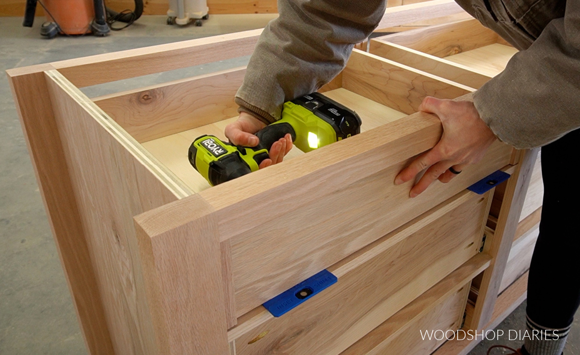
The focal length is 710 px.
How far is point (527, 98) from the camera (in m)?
0.695
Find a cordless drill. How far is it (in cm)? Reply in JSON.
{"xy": [294, 120], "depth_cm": 90.5}
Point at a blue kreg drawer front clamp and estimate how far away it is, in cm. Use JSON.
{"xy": [299, 293], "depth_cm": 70.0}
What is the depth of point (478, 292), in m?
1.059
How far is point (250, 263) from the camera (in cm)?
64.9
